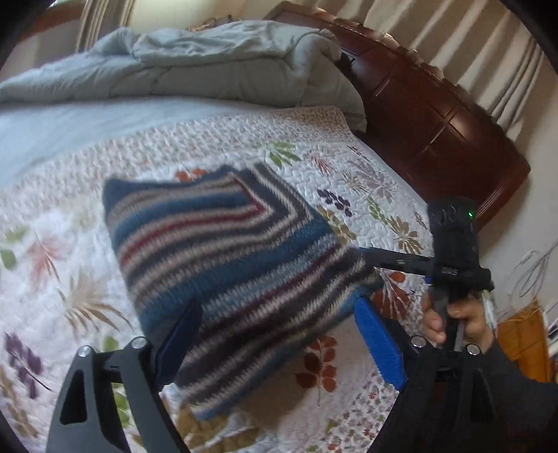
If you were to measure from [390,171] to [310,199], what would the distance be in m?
0.54

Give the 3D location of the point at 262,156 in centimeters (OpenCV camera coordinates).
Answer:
(-3.5, -15.1, 45.4)

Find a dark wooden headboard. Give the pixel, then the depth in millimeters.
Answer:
(436, 104), 676 millimeters

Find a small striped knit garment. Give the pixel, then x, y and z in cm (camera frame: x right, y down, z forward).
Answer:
(225,266), at (-4.6, 3.5, 18.1)

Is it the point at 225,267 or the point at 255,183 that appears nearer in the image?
the point at 225,267

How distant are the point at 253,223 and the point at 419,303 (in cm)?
39.6

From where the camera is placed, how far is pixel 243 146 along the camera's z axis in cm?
45.4

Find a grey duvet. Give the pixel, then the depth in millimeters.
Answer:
[193,65], 483 millimeters

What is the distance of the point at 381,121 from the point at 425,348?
1.04 metres

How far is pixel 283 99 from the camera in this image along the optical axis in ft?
2.15

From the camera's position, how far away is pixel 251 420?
6.13 inches

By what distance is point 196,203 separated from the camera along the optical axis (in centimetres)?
22.0

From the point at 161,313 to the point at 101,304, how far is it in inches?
4.34

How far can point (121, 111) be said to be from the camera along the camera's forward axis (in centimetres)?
40.8

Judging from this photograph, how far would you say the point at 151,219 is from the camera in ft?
0.59

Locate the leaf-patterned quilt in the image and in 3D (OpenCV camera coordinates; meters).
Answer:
(349, 167), at (0.207, -0.176, 0.600)

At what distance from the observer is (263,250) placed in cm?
21.5

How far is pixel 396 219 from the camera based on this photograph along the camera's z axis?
53.4 centimetres

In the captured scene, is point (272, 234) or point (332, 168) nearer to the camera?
point (272, 234)

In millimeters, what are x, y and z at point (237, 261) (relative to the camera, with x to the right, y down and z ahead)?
(-37, 31, 190)

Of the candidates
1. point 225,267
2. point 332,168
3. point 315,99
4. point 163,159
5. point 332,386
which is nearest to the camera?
point 225,267
